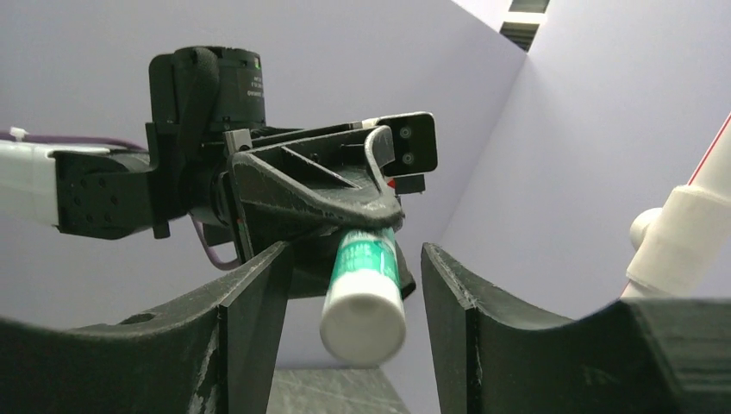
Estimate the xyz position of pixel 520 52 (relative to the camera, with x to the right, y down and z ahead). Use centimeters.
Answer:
(34.6, -35.8, 87.0)

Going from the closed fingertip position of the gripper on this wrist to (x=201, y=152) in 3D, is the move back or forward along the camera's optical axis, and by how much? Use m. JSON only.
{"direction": "forward", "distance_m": 0.095}

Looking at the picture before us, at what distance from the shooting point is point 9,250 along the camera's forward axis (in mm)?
552

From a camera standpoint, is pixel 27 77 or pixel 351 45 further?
pixel 351 45

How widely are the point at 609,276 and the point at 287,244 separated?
2.156 ft

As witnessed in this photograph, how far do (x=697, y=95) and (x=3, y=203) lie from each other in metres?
0.844

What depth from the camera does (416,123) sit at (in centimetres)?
25.8

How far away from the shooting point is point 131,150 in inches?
11.35

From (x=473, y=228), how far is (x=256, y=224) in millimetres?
777

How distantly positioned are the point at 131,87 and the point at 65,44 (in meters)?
0.092

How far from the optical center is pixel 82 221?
253mm

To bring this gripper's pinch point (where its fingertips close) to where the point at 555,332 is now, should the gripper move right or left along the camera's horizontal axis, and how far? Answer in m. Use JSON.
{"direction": "right", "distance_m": 0.027}

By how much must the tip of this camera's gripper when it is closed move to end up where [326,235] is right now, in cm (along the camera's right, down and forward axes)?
(-1.5, -0.5, 2.0)

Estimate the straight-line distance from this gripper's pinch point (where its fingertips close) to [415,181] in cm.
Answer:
13.1

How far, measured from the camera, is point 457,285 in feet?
0.315

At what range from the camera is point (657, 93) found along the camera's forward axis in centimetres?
62.3

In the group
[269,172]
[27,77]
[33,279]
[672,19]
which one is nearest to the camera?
[269,172]

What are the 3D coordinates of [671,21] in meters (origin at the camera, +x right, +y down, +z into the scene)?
(0.506, -0.312, 0.627)

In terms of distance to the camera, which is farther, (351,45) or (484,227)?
(484,227)

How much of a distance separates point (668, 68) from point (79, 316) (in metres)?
1.079

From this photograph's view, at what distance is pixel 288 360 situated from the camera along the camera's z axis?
2.885 ft

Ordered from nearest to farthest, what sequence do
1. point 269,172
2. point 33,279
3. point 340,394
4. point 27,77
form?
1. point 269,172
2. point 27,77
3. point 33,279
4. point 340,394

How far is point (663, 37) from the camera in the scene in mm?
633

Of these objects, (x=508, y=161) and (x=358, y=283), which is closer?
(x=358, y=283)

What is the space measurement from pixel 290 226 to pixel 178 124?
13.2 cm

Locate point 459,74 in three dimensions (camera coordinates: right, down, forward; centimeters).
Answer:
(19.0, -28.6, 81.7)

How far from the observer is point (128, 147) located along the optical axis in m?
0.299
